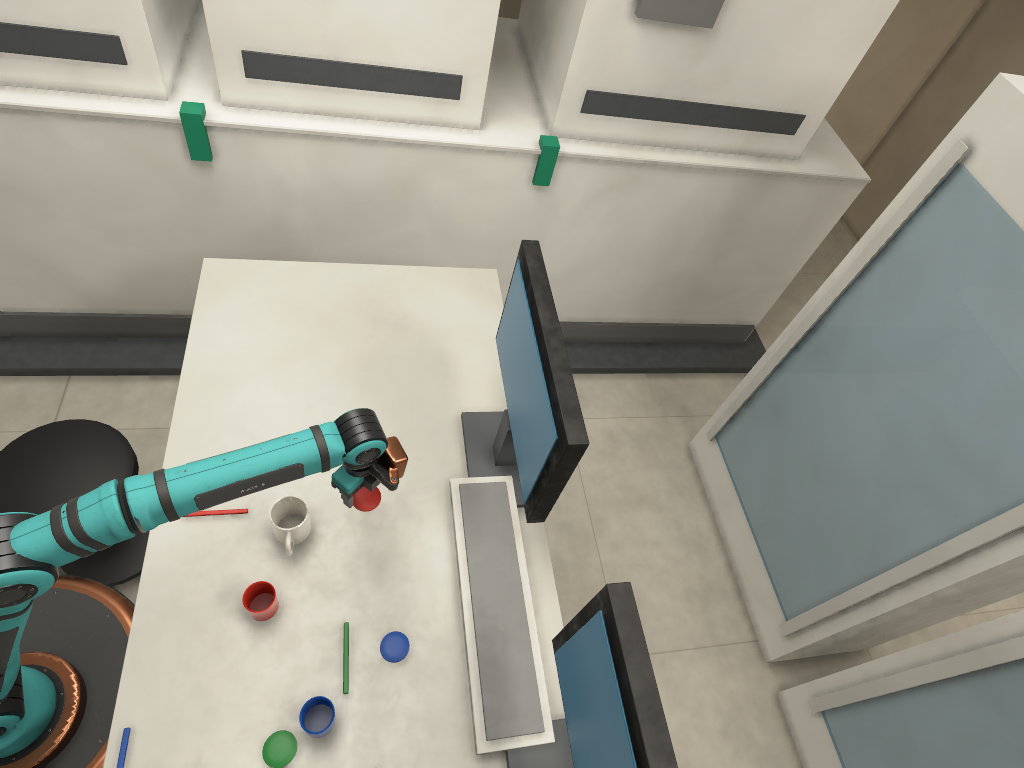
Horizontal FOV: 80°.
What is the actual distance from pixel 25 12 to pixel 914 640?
3.589 m

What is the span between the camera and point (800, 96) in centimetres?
213.4

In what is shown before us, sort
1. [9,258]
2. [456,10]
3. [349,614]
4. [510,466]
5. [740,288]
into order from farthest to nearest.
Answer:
[740,288]
[9,258]
[456,10]
[510,466]
[349,614]

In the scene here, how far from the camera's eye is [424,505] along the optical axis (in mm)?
1502

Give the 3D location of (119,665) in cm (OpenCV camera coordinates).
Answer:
(-95.9, 68.8, 149.1)

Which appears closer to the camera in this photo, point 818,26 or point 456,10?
point 456,10

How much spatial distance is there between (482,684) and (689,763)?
1171 mm

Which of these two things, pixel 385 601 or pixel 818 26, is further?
pixel 818 26

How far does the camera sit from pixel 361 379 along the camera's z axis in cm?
168.2

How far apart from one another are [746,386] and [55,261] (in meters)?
2.544

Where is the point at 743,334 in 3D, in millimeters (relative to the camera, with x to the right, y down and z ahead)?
(1177, -252, 3101)

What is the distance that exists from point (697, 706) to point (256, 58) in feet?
8.226

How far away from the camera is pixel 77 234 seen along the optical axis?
2.069 meters

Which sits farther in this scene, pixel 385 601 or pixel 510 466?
pixel 510 466

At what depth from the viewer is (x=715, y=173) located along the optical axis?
2.255 m

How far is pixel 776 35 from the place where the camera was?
6.369ft

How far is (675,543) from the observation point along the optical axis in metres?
2.471

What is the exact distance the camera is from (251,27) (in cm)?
170.1

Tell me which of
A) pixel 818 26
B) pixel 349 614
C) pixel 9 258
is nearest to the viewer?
pixel 349 614

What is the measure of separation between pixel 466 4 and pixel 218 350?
1.193 meters

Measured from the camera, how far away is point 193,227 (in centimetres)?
211.4

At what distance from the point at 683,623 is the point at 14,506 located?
213.8 centimetres

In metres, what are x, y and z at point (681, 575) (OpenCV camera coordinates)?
(0.665, 0.752, 2.394)
